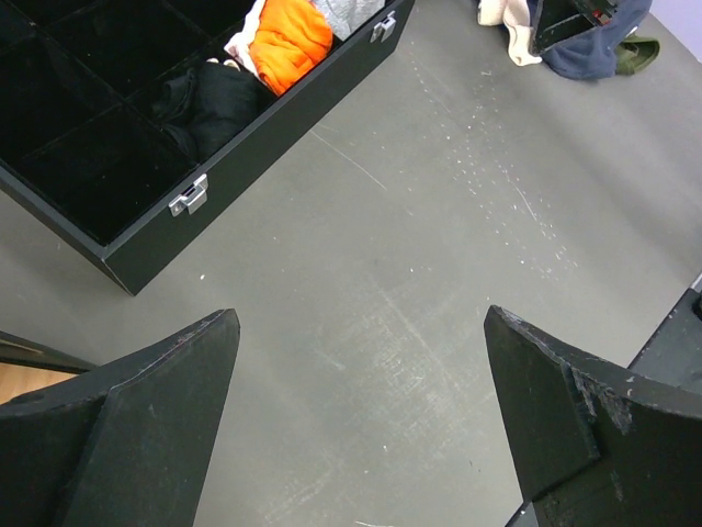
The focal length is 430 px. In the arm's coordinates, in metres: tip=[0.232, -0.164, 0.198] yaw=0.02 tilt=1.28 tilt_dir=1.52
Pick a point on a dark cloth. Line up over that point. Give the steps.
Dark cloth: pixel (211, 103)
Spot straight below the gripper: (304, 385)
Gap right in the image ≈ -0.083 m
Gap up in the image ≈ 0.185 m
Image right, in the arm's axes = (cos(yaw), sin(yaw)) = (cos(0.02), sin(0.02)) = (1.000, 0.020)
Image up, in the arm's axes = (-sin(yaw), cos(yaw)) = (-0.020, 1.000)
Move = gap right × image right + gap up × image up = -0.083 × (1.000, 0.020) + 0.185 × (-0.020, 1.000) = (-0.087, 0.183) m
Goal = tip + move = (0.232, -0.164) + (-0.087, 0.183) = (0.145, 0.019) m
Length of the move = √((-0.087)² + 0.183²) = 0.203 m
Lined up to begin with (within 0.02 m)? 0.203 ≥ 0.02, so no
